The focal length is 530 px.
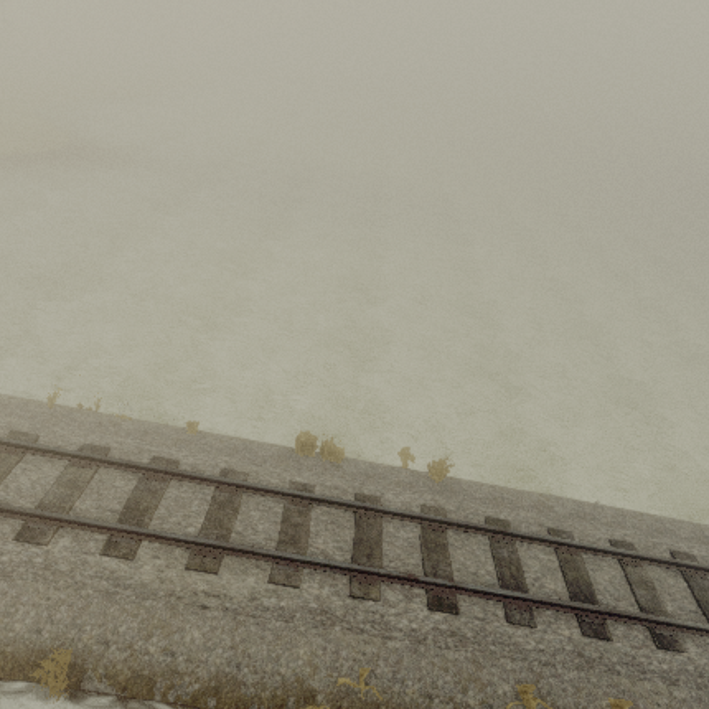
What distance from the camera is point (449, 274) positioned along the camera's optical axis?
89.2 feet

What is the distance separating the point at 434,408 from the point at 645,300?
778 inches

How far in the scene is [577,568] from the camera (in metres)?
10.3

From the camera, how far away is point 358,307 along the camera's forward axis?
21967 millimetres

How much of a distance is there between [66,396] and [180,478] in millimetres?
5448

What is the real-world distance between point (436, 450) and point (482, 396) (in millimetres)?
3919

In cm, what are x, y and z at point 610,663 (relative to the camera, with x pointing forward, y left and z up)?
(867, -443, -535)

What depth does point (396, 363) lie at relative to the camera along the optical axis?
18.7m

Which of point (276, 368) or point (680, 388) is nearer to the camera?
point (276, 368)

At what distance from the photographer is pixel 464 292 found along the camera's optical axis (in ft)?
84.2

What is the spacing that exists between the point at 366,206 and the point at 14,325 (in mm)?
22711

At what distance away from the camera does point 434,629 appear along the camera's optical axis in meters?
8.54

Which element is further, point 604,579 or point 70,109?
point 70,109

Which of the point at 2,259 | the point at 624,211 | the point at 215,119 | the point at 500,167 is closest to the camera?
the point at 2,259

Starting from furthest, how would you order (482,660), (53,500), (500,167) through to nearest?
(500,167), (53,500), (482,660)

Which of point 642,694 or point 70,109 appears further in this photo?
point 70,109

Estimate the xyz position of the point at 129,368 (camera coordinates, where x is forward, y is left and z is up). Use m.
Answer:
(15.20, 6.50, -0.45)

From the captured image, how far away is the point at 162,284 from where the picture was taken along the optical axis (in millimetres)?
19848
